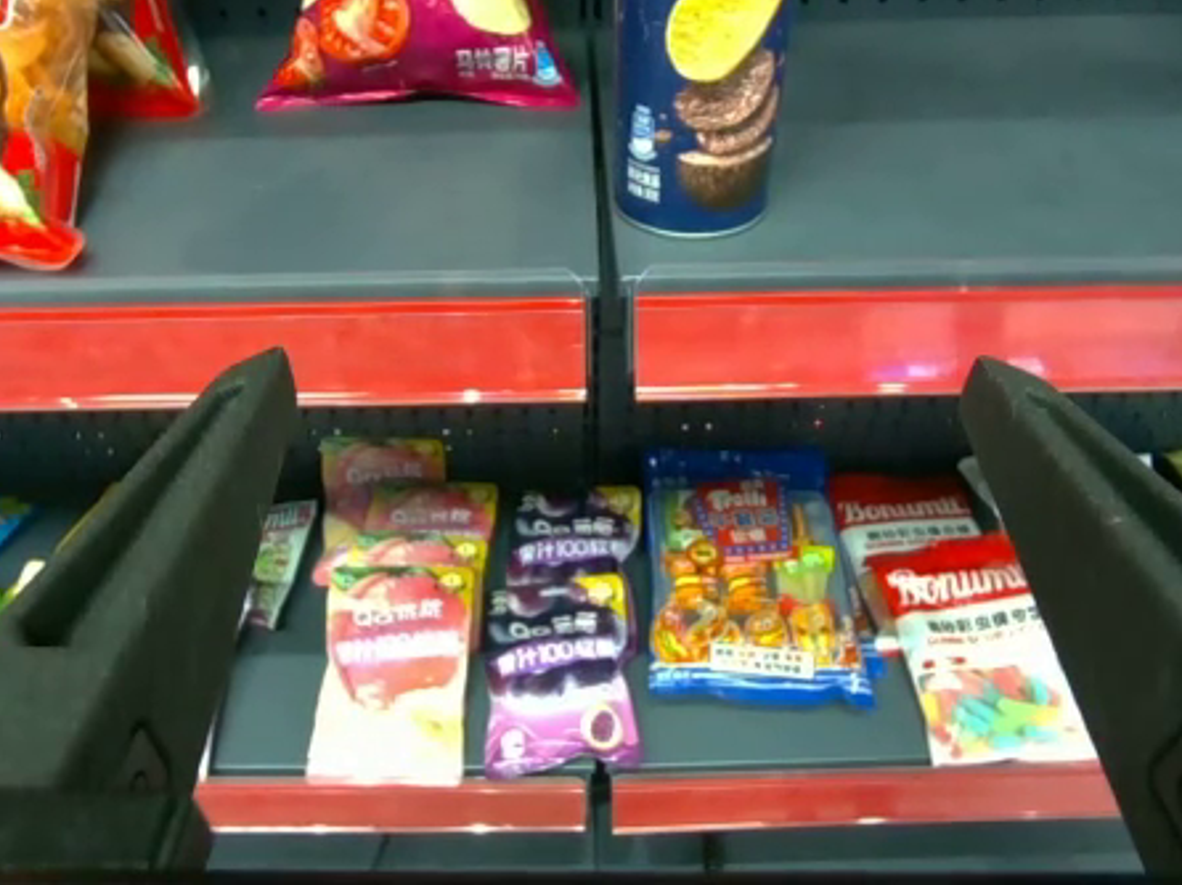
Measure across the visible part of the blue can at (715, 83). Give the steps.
True size ≈ 6.1 cm
Edges: (618, 83), (780, 83)
Size in the image = 780 − 618 = 162 px
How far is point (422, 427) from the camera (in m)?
0.777
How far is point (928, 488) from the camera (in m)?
0.771
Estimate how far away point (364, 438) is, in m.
0.786
